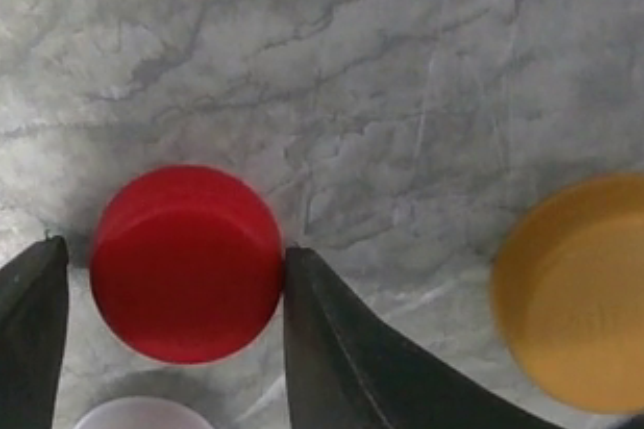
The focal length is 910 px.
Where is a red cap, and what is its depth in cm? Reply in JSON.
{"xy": [186, 244], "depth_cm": 13.9}
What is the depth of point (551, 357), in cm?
14.9
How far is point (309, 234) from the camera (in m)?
0.153
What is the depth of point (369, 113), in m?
0.145
